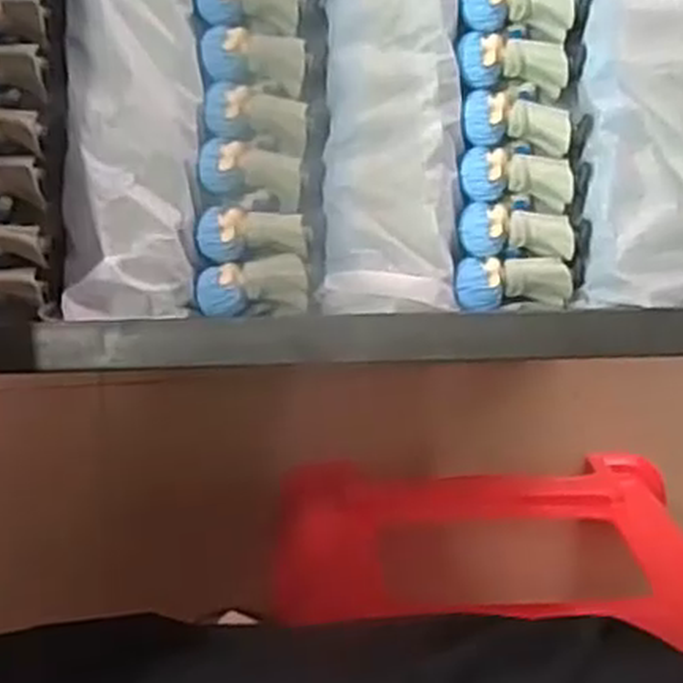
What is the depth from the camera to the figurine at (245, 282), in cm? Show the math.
Edge pixels: (194, 292), (310, 282)
True size across the line of sight ~ 5.8 cm
Size in the image = sqrt((310 - 194)**2 + (292 - 282)**2) = 116 px
Focal length ~ 940 px
Depth = focal length * true size / size in the image = 940 * 5.8 / 116 = 47.0 cm
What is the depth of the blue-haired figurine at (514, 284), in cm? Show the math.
Edge pixels: (453, 285), (573, 281)
True size across the line of sight ~ 6.0 cm
Size in the image = sqrt((573 - 453)**2 + (285 - 281)**2) = 120 px
Depth = focal length * true size / size in the image = 940 * 6.0 / 120 = 47.0 cm
